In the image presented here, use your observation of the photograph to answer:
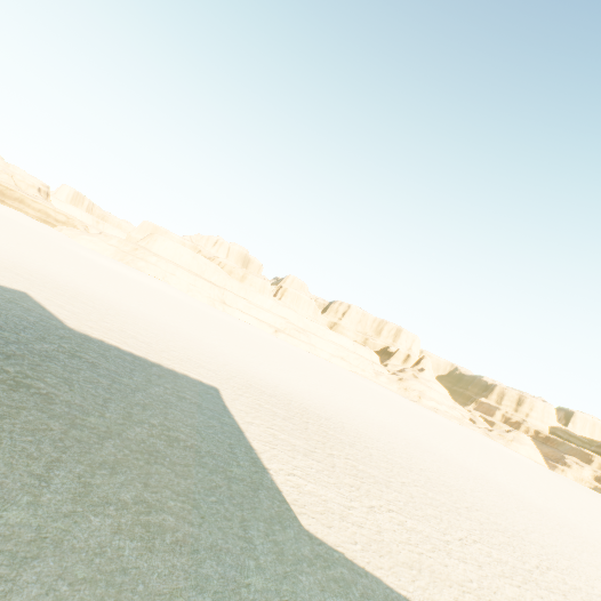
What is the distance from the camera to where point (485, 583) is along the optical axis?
9.68 meters

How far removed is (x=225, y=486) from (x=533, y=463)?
8992 cm

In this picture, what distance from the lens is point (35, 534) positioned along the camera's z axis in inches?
187

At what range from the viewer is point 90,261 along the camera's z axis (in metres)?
53.5

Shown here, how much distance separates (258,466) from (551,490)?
47.3m

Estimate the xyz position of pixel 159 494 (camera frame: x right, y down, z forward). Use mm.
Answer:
(-2712, 3744, 6857)

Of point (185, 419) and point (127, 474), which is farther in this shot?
point (185, 419)

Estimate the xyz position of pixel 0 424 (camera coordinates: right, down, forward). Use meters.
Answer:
(-5.59, 2.34, 6.69)

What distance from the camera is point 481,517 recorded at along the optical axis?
16.2 metres

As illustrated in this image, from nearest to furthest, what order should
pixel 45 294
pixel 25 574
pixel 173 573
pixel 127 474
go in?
pixel 25 574
pixel 173 573
pixel 127 474
pixel 45 294

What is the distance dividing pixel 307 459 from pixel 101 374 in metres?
7.51

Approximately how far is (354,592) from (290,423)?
1002 cm

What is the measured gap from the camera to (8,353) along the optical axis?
9840 mm

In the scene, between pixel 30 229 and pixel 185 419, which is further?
pixel 30 229

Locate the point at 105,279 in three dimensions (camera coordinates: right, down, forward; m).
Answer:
(-20.89, -2.09, 39.12)

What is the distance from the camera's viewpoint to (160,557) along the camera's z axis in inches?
211

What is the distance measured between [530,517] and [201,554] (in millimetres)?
23563

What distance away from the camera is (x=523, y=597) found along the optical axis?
9.99m

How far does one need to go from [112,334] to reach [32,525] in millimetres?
13574

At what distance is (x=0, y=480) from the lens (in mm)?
5378

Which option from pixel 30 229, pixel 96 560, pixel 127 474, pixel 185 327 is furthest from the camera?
pixel 30 229

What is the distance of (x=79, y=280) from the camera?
2930 centimetres

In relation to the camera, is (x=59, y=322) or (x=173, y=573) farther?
(x=59, y=322)
